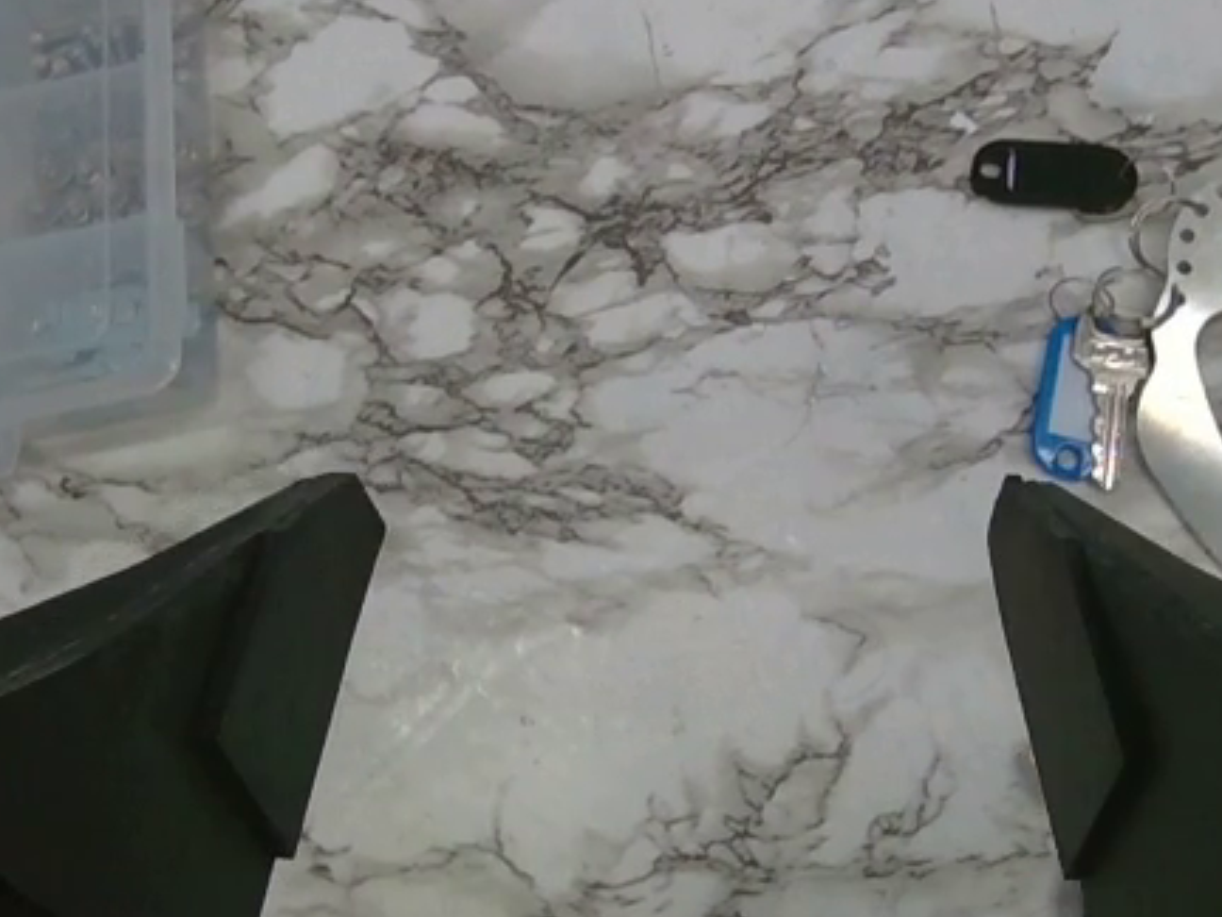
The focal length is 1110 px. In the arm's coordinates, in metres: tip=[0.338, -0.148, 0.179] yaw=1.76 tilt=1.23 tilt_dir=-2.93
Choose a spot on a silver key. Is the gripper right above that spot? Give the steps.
Silver key: pixel (1118, 363)
Spot straight below the gripper: (738, 640)
Offset right in the picture ≈ 0.109 m
Offset up in the picture ≈ 0.075 m
Picture right, in the arm's axes = (cos(yaw), sin(yaw)) = (cos(1.76), sin(1.76)) = (-0.188, 0.982)
Picture up, in the arm's axes = (-sin(yaw), cos(yaw)) = (-0.982, -0.188)
Move = offset right × picture right + offset up × picture up = 0.109 × (-0.188, 0.982) + 0.075 × (-0.982, -0.188) = (-0.094, 0.093) m
New position = tip + move = (0.338, -0.148) + (-0.094, 0.093) = (0.244, -0.055) m
Length of the move = √((-0.094)² + 0.093²) = 0.132 m
Lined up (within 0.02 m)? 0.132 ≥ 0.02, so no
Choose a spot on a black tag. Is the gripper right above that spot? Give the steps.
Black tag: pixel (1036, 174)
Spot straight below the gripper: (738, 640)
Offset right in the picture ≈ 0.091 m
Offset up in the picture ≈ 0.132 m
Picture right, in the arm's axes = (cos(yaw), sin(yaw)) = (cos(1.76), sin(1.76)) = (-0.188, 0.982)
Picture up, in the arm's axes = (-sin(yaw), cos(yaw)) = (-0.982, -0.188)
Move = offset right × picture right + offset up × picture up = 0.091 × (-0.188, 0.982) + 0.132 × (-0.982, -0.188) = (-0.147, 0.065) m
New position = tip + move = (0.338, -0.148) + (-0.147, 0.065) = (0.191, -0.083) m
Length of the move = √((-0.147)² + 0.065²) = 0.161 m
Lined up (within 0.02 m)? 0.161 ≥ 0.02, so no
